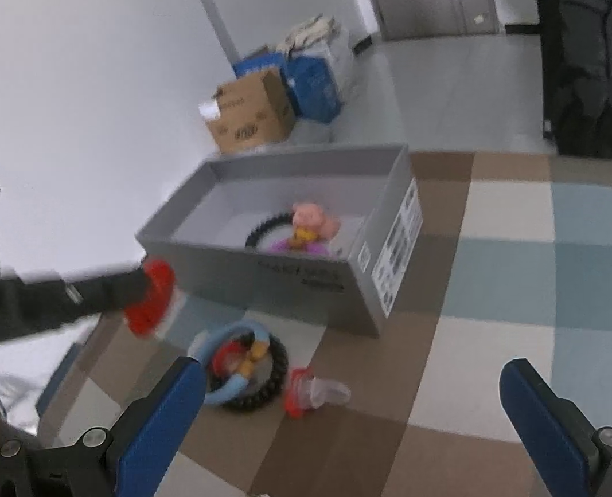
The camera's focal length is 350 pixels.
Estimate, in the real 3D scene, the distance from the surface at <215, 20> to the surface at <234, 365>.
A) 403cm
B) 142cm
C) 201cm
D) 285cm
B
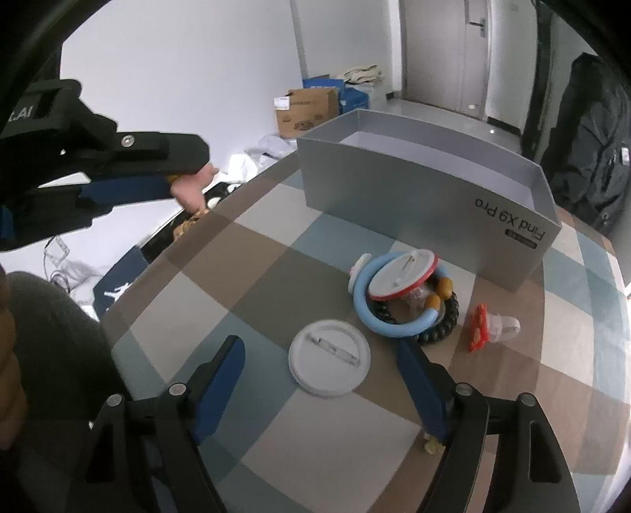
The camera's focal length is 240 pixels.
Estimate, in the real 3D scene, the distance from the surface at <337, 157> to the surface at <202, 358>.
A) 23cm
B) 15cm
B
